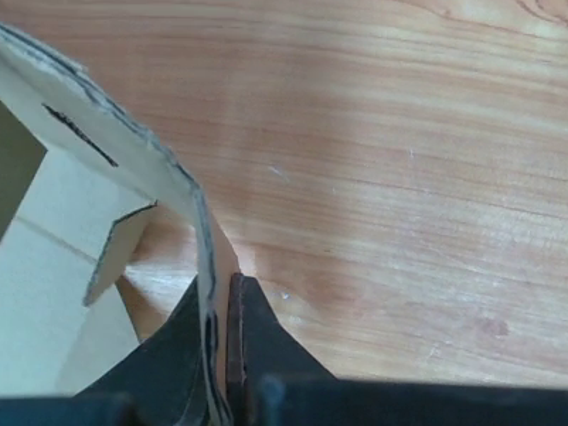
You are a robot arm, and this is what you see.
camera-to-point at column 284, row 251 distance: 19.5cm
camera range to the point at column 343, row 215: 19.2cm
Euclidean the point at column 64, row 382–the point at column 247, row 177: 9.6cm
